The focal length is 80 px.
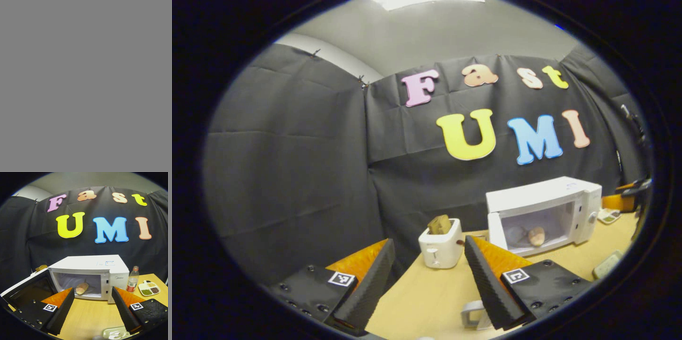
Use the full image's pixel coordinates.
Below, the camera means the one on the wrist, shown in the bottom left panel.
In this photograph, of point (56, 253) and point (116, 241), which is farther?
point (56, 253)

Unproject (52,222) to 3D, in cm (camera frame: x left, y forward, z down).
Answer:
(38.7, 76.5, -45.0)

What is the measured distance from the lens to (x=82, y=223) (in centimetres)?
70.0

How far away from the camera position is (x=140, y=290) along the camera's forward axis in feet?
1.113

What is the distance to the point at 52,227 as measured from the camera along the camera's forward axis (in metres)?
0.774

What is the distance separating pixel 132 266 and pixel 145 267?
0.171 metres

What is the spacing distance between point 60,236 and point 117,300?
82.3 centimetres

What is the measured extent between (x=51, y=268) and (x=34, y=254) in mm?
615

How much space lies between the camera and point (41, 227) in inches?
30.17

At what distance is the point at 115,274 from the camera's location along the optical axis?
0.842 ft

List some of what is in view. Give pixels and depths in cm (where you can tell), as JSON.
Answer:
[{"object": "red label", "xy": [130, 288], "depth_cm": 33.9}, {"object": "dark-windowed white microwave door", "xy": [27, 287]}, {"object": "pale embossed tray", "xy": [113, 333]}, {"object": "pale wooden table", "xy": [91, 316]}, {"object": "boxy white microwave oven", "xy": [91, 274]}]

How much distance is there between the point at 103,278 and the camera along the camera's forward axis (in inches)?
11.93

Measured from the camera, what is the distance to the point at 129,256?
2.108 ft

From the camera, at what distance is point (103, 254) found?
70.9 centimetres

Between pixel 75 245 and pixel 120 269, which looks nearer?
pixel 120 269

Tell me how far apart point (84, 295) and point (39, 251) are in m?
0.763

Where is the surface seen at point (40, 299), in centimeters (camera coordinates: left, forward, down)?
(22.2, 26.2, 23.9)

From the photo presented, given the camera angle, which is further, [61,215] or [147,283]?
[61,215]
